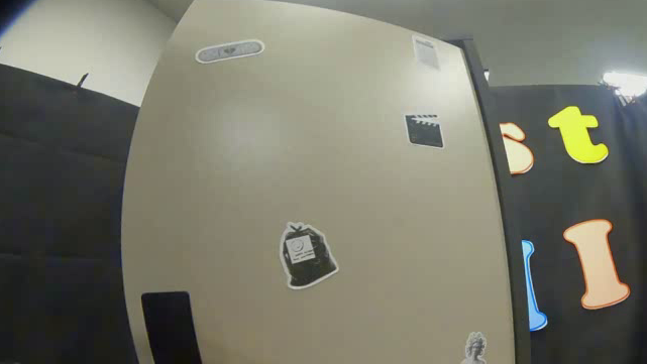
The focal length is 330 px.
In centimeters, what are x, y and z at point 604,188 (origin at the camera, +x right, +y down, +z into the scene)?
(87.1, -3.5, 74.5)

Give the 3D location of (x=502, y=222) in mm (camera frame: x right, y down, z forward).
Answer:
(181, 42, 291)

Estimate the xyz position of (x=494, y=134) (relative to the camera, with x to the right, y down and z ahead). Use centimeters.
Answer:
(18.5, -6.9, 32.4)

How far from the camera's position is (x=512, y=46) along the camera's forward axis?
51.13 inches

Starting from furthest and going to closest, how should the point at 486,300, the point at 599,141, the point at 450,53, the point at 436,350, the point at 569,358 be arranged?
the point at 599,141, the point at 569,358, the point at 450,53, the point at 486,300, the point at 436,350

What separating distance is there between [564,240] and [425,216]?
0.779m

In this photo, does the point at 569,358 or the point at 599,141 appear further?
the point at 599,141

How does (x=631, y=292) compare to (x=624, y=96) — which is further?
(x=624, y=96)

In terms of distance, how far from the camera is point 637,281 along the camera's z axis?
1.799 feet

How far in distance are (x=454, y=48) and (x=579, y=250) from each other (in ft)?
2.511

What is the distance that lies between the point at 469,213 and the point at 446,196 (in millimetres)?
32

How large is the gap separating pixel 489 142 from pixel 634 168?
93.0cm

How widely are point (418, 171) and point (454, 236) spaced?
0.238 ft

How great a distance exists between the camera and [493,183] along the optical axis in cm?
30.5

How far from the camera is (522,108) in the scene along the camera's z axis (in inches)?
40.13

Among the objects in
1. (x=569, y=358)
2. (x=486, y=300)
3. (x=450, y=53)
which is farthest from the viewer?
(x=569, y=358)

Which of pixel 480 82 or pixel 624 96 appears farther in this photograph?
pixel 624 96

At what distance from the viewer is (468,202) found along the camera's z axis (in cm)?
28.2

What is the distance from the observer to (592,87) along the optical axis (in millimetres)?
938

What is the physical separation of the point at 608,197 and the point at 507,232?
81.8cm

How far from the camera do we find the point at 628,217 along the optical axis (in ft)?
2.165

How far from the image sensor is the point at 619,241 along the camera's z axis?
0.640 metres

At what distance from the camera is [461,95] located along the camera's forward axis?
1.101 ft
